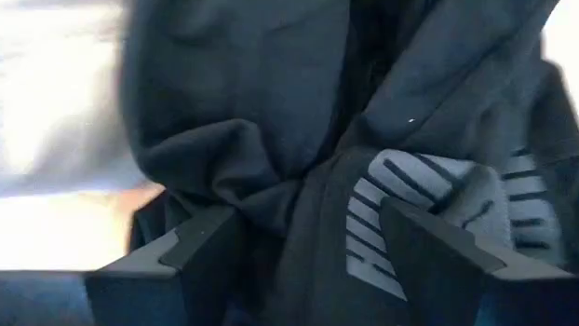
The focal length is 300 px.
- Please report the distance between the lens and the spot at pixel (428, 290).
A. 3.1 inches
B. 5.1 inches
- A
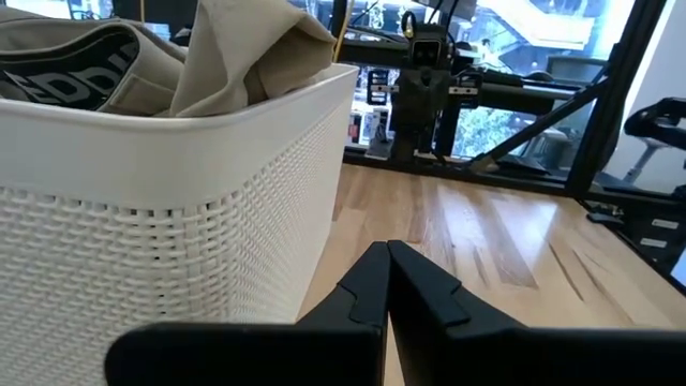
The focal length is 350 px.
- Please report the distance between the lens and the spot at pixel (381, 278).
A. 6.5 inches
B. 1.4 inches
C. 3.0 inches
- C
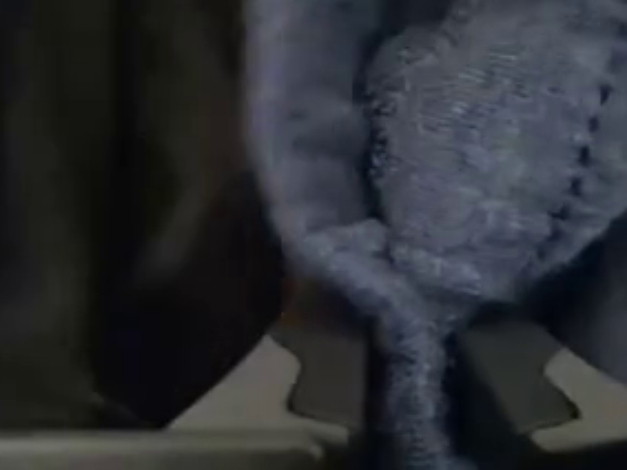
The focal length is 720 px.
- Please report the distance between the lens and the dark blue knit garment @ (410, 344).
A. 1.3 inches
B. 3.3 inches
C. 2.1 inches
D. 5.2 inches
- B
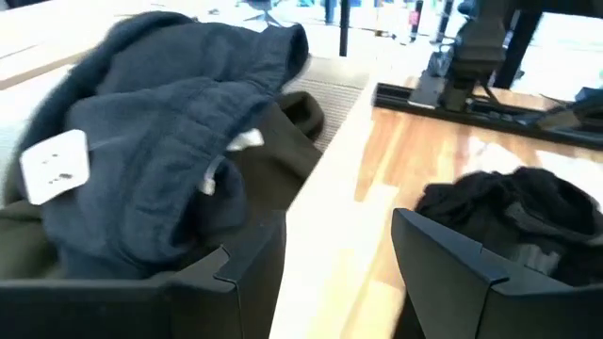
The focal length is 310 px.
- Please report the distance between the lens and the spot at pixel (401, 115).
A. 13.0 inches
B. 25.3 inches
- B
